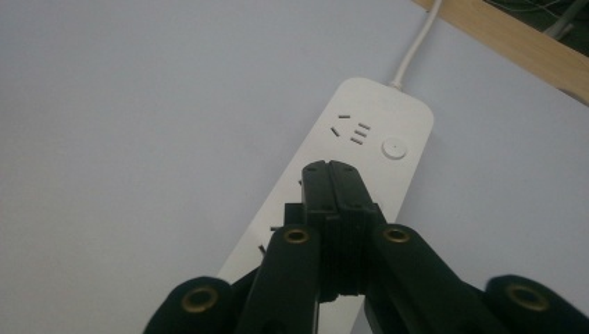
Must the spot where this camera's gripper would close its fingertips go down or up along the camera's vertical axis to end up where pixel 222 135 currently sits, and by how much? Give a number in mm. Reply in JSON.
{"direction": "up", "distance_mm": 29}

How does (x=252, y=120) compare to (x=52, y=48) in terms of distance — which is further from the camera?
(x=52, y=48)

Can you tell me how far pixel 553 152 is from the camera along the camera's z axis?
0.732 ft

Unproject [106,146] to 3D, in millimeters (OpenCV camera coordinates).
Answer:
(-131, -14, 210)

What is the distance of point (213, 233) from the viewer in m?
0.184

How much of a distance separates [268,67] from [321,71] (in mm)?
44

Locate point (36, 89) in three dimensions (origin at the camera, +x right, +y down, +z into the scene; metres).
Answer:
(-0.199, -0.059, 0.232)

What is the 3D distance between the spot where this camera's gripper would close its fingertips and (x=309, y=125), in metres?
0.120

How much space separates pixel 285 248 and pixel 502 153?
220 millimetres

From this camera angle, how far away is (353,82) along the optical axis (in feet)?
0.675

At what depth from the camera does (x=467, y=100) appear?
0.243m

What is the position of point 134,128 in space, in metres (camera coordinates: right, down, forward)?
(-0.116, -0.028, 0.218)

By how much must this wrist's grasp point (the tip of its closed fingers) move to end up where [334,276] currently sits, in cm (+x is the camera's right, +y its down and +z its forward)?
(0.2, 2.2, -3.4)

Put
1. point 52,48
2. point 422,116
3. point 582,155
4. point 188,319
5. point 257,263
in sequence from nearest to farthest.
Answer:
point 188,319, point 257,263, point 422,116, point 582,155, point 52,48

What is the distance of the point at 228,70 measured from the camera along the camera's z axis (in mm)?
250

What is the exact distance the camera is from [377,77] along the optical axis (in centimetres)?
25.2

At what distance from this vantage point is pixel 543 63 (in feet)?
0.896

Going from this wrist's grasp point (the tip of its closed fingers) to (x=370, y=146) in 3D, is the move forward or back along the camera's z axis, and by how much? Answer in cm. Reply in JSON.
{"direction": "forward", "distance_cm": 6.9}

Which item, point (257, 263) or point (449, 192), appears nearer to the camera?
point (257, 263)

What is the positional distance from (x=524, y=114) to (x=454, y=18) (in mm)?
124

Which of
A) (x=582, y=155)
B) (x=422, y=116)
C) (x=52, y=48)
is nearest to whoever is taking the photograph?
(x=422, y=116)

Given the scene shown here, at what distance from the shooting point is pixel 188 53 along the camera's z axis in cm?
25.7

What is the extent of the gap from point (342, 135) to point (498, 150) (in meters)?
0.127

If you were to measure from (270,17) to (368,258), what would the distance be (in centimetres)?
27.1

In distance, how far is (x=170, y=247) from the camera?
0.588ft

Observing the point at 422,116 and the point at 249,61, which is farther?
the point at 249,61

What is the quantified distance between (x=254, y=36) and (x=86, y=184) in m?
0.179
